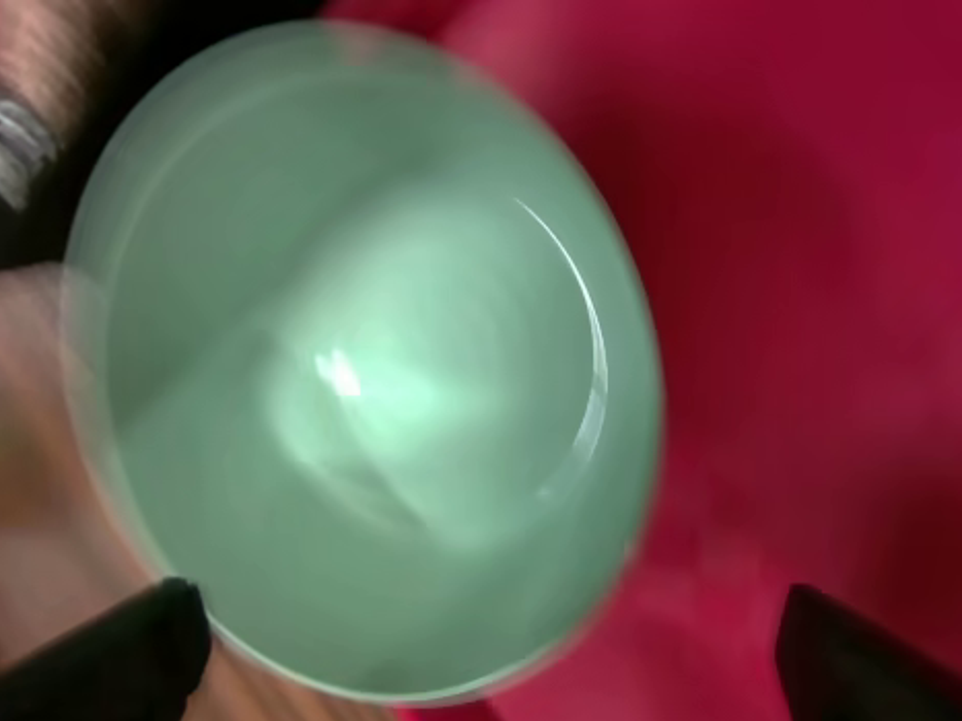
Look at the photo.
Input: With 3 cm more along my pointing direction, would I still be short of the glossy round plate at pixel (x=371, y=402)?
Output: yes
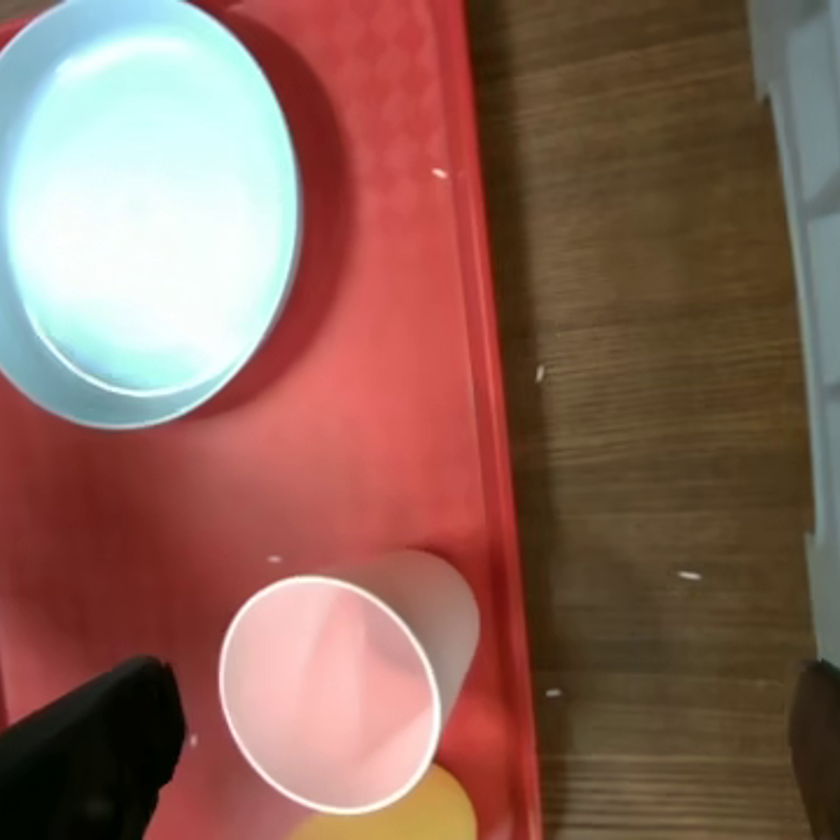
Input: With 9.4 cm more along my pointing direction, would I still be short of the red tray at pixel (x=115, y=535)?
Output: yes
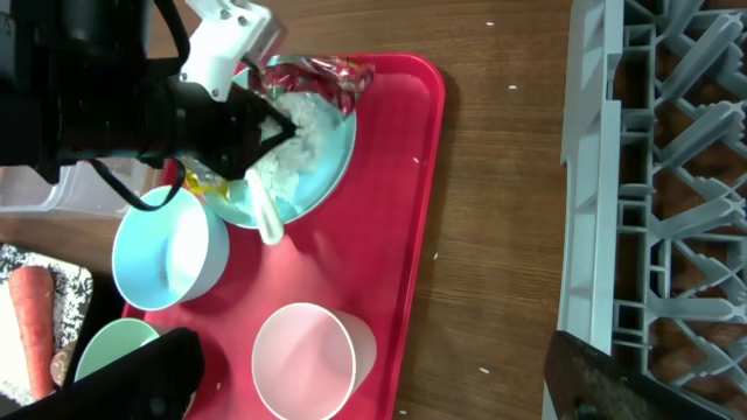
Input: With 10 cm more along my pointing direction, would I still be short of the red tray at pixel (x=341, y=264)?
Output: yes
